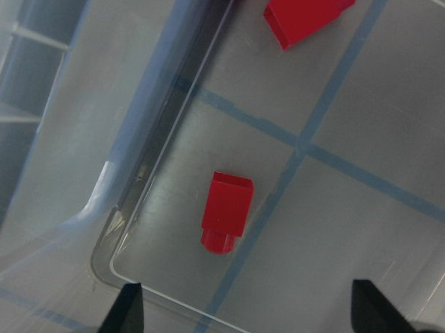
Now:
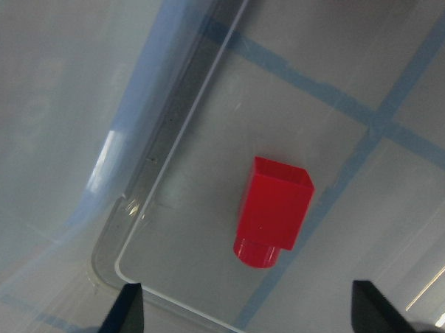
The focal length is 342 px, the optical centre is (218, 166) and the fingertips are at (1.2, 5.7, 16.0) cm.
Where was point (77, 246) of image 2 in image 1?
[80, 248]
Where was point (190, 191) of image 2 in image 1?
[168, 200]
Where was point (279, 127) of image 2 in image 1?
[231, 150]
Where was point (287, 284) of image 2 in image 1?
[246, 272]
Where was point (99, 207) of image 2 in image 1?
[97, 214]
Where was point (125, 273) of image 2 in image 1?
[118, 271]
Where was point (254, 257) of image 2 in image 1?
[216, 244]
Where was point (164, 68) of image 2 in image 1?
[147, 110]
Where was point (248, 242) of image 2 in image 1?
[211, 233]
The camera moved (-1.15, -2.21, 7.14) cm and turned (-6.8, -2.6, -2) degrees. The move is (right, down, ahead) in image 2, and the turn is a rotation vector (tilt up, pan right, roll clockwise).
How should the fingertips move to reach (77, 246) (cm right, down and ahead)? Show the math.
In image 1: (80, 248)
Lens distortion: small
Without the rotation = (80, 248) rotated by (6.8, 2.6, 2) degrees = (98, 201)
Shift in y = 201 − 246 = -45 px
Pixels from centre = 201 − 166 = 35 px
Depth = (focal length × move down − pixels from centre × move ahead) / shift = (342 × (-2.21) − 35 × 7.14) / (-45) = (-755.82 − 249.9) / (-45) = -1005.72 / (-45) = 22.3 cm
Right of the camera = (x − centre x) × depth / focal length = (77 − 218) × 22.3 / 342 = -9.2 cm
Down from the camera = (y − centre y) × depth / focal length = (246 − 166) × 22.3 / 342 = 5.2 cm
From the fingertips = (right, down, depth) − fingertips = (-9.2, 5.2, 22.3) − (1.2, 5.7, 16.0) = (-10.4, -0.5, 6.3) cm
Would closing now pinch that exact spot? no
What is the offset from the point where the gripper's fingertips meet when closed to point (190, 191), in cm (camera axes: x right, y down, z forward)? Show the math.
In image 1: (168, 200)
Lens distortion: small
Without the rotation = (168, 200) rotated by (6.8, 2.6, 2) degrees = (184, 158)
Shift in y = 158 − 191 = -33 px
Pixels from centre = 158 − 166 = -8 px
Depth = (focal length × move down − pixels from centre × move ahead) / shift = (342 × (-2.21) − (-8) × 7.14) / (-33) = (-755.82 − (-57.12)) / (-33) = -698.7 / (-33) = 21.2 cm
Right of the camera = (x − centre x) × depth / focal length = (190 − 218) × 21.2 / 342 = -1.7 cm
Down from the camera = (y − centre y) × depth / focal length = (191 − 166) × 21.2 / 342 = 1.5 cm
From the fingertips = (right, down, depth) − fingertips = (-1.7, 1.5, 21.2) − (1.2, 5.7, 16.0) = (-2.9, -4.2, 5.2) cm
Would closing now pinch that exact spot? no
